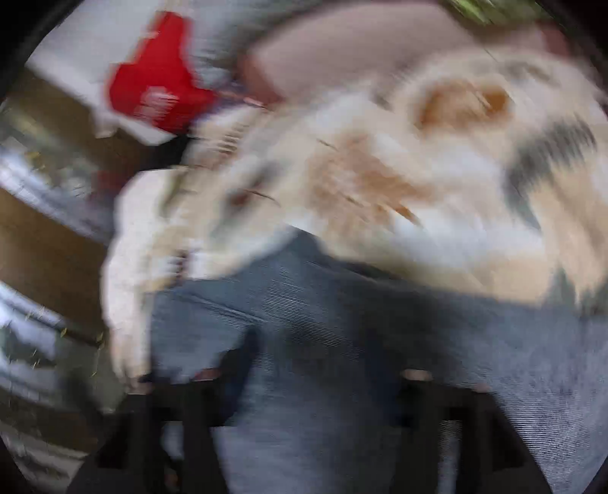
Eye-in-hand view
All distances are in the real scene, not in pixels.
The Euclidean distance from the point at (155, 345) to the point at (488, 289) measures 33.6 centimetres.
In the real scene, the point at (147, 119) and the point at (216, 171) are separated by 38.6 centimetres, point to point.
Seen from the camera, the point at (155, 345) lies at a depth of 23.6 centimetres.
